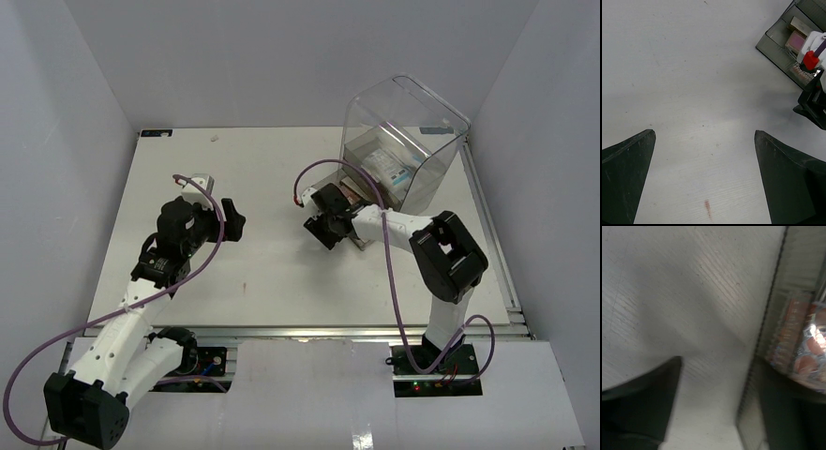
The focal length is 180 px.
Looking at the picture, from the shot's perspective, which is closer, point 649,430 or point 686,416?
point 649,430

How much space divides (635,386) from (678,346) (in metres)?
0.065

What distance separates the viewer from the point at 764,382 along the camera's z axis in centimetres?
11.4

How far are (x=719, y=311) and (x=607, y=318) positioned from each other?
8.0 cm

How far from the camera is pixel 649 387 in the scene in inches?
3.51

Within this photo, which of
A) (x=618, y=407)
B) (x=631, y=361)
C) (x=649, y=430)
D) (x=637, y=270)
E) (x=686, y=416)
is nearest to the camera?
(x=618, y=407)

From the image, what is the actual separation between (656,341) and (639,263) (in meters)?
0.056

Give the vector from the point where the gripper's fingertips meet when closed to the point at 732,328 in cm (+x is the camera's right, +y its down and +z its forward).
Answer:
(1.2, -2.7, 0.4)

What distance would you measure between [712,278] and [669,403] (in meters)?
0.092

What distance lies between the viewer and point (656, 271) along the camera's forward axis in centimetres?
12.7

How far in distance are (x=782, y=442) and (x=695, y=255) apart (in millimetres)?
123

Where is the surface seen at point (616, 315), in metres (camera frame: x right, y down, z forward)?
(-0.069, -0.016, 0.133)

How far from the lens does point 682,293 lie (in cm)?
13.5

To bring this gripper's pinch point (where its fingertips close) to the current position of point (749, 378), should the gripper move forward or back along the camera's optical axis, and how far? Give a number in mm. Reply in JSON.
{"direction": "forward", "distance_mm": 25}

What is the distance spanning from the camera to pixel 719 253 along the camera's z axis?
130mm

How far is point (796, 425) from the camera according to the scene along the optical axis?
6.2cm

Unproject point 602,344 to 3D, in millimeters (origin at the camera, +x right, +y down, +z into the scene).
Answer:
(-82, 5, 139)

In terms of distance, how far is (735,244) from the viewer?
0.129 meters

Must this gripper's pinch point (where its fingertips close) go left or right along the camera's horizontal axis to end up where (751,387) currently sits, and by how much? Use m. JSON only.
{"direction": "right", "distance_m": 0.032}

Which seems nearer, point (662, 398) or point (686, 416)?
point (662, 398)

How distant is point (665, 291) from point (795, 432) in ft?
0.380

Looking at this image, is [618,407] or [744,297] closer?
[618,407]

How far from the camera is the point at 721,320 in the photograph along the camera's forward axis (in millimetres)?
149

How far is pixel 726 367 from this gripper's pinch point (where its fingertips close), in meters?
0.020

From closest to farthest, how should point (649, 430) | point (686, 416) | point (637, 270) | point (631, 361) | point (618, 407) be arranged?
1. point (618, 407)
2. point (649, 430)
3. point (637, 270)
4. point (631, 361)
5. point (686, 416)

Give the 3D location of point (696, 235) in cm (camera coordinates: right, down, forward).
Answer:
(-1.1, -6.8, 12.3)

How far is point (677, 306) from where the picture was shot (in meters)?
0.138
